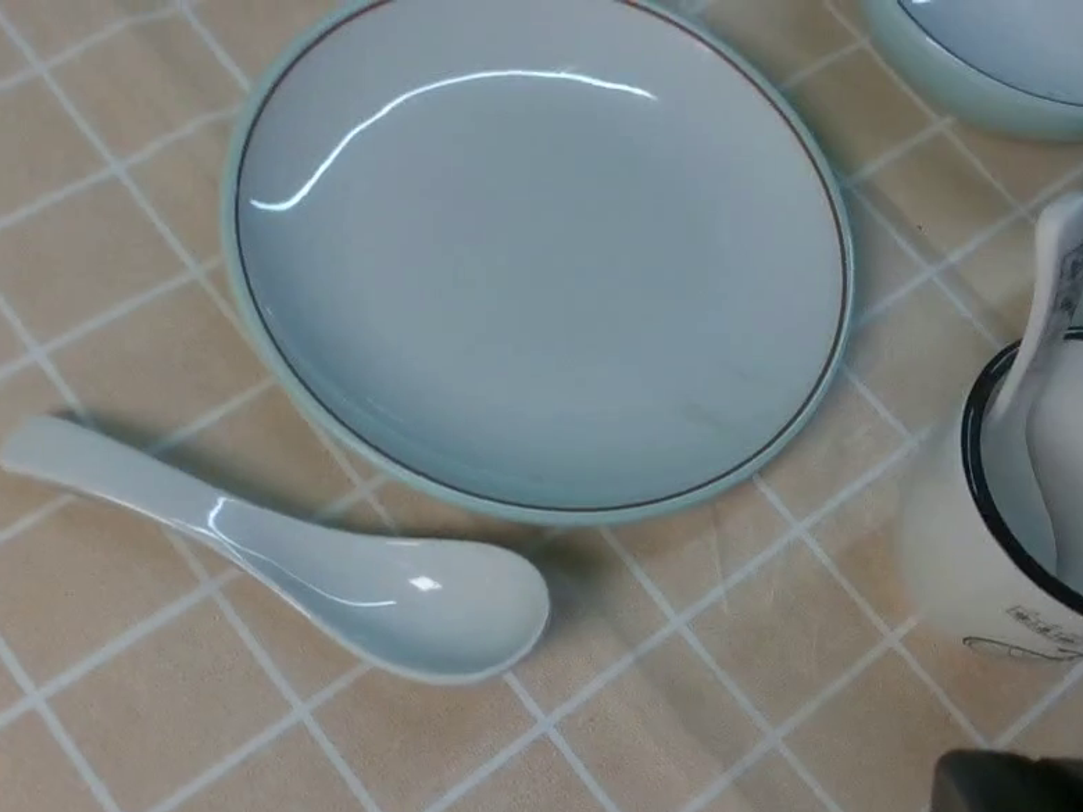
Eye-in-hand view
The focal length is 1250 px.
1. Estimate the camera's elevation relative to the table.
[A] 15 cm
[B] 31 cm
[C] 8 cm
[B]
